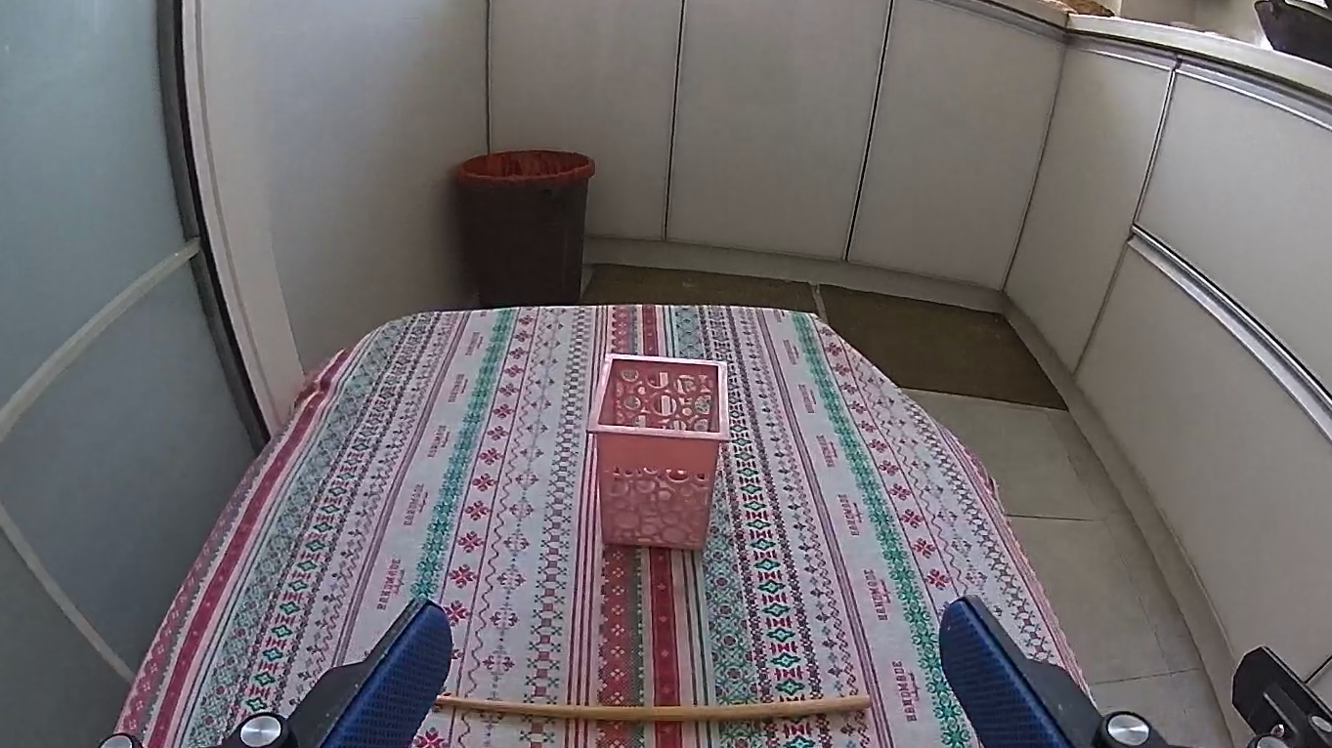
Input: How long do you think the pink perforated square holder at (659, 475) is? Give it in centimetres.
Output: 12.0
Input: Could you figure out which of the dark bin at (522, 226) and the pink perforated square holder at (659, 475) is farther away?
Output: dark bin
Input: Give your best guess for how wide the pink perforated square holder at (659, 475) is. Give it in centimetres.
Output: 6.8
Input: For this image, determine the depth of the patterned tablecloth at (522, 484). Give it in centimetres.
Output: 41.9
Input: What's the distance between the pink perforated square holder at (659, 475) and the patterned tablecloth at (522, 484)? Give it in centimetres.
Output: 12.9
